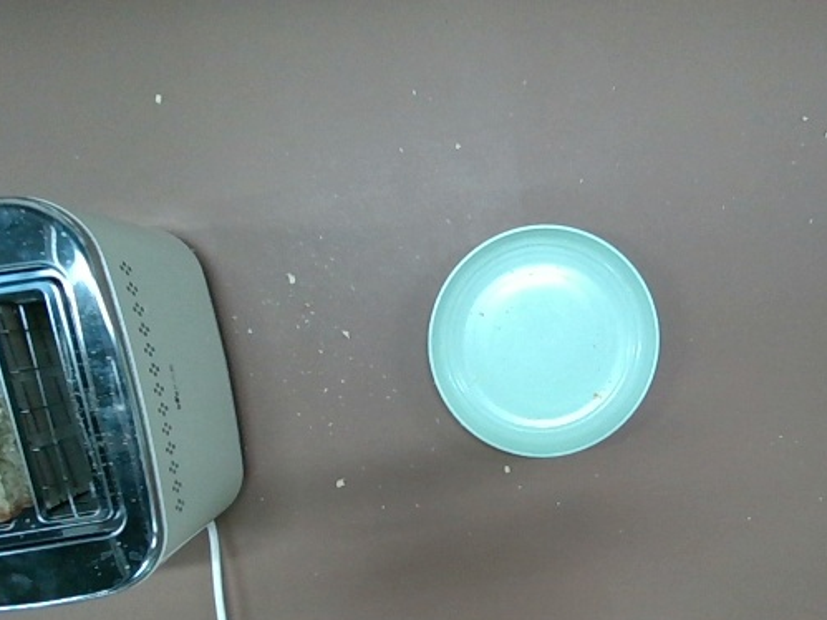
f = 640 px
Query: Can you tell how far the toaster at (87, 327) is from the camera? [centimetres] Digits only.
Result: 37.5
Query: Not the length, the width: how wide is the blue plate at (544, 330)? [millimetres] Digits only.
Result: 200
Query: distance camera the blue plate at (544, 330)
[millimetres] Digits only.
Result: 568
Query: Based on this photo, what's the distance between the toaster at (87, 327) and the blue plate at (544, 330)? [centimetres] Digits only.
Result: 34.4
